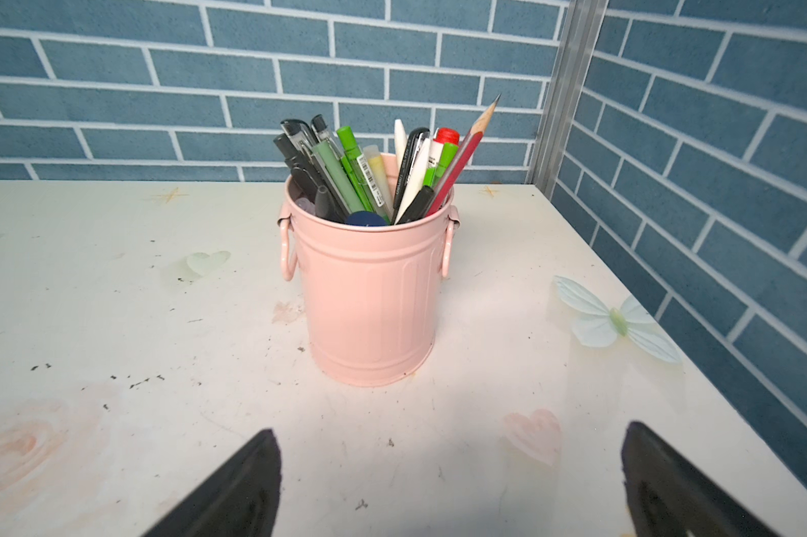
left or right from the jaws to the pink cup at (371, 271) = Left
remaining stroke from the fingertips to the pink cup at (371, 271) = 90 millimetres
